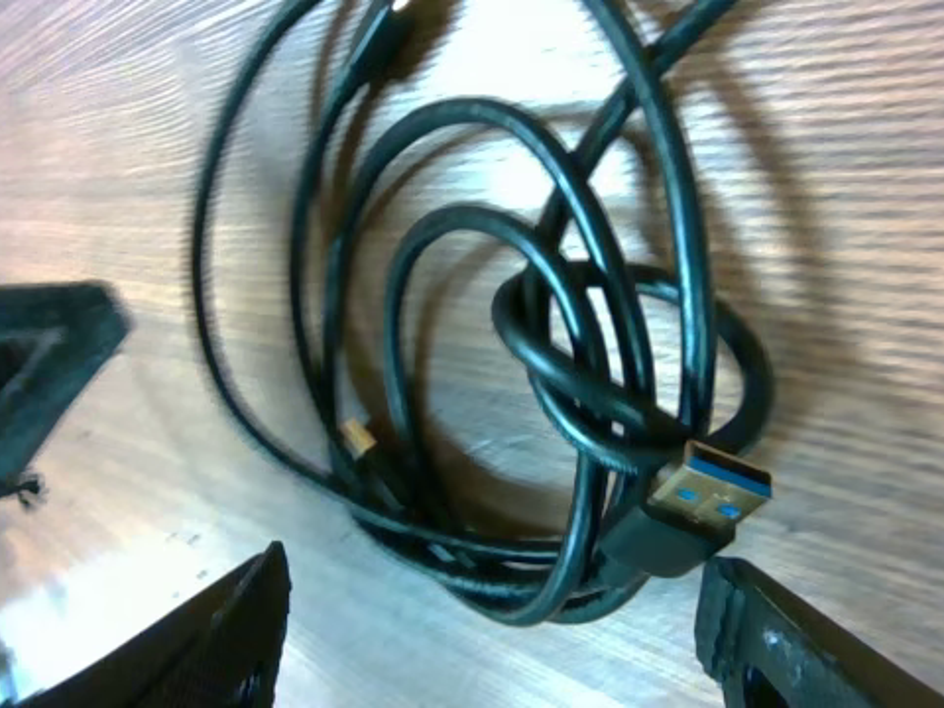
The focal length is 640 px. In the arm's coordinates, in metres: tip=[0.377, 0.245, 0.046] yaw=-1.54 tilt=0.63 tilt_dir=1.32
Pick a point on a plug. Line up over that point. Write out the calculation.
Plug: at (673, 528)
Going straight down, the gripper lands at: (591, 510)
Gap right in the picture ≈ 0.018 m
Gap up in the picture ≈ 0.007 m (as if seen from straight overhead; perspective puts the point's pixel below the landing spot)
Picture right, in the arm's axes = (cos(yaw), sin(yaw)) = (cos(-1.54), sin(-1.54)) = (0.031, -1.000)
Picture up, in the arm's axes = (-sin(yaw), cos(yaw)) = (1.000, 0.031)
Move = gap right * picture right + gap up * picture up = 0.018 * (0.031, -1.000) + 0.007 * (1.000, 0.031) = (0.008, -0.018) m
Goal = tip + move = (0.377, 0.245) + (0.008, -0.018) = (0.385, 0.227) m
Distance to move = sqrt(0.008^2 + (-0.018)^2) = 0.01970 m
Lined up before the move (within 0.02 m)? 0.01970 < 0.02, so yes
